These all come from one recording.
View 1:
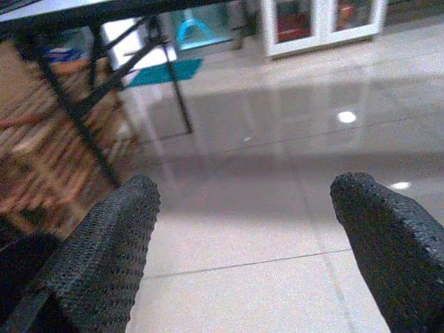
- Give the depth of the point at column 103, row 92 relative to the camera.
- About 772mm
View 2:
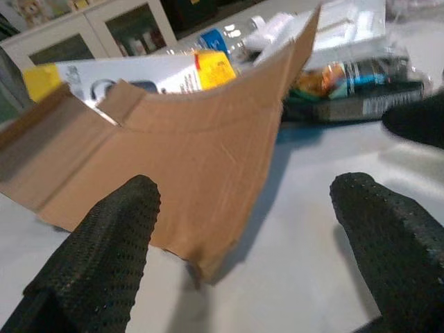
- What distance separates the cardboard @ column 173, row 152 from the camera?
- About 214mm
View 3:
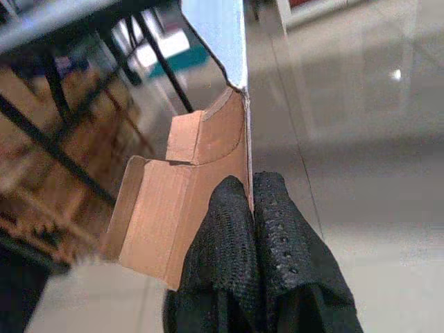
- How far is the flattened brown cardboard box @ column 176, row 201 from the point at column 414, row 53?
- About 1238mm
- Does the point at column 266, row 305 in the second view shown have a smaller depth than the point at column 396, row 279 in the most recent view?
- Yep
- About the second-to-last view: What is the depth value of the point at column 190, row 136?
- About 217mm
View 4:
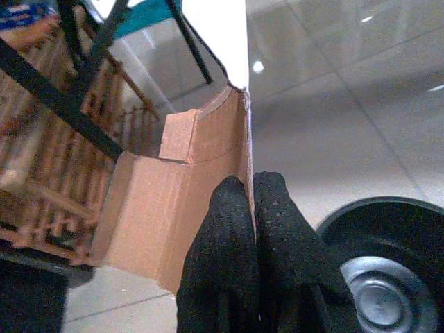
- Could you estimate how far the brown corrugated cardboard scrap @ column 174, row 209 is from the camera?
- About 199mm
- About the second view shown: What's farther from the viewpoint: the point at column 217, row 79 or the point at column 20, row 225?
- The point at column 217, row 79
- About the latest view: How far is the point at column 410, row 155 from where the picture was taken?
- About 705mm
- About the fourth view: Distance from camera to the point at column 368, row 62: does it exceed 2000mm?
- Nope
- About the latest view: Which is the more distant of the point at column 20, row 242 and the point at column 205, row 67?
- The point at column 205, row 67
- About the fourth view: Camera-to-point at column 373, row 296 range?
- About 580mm
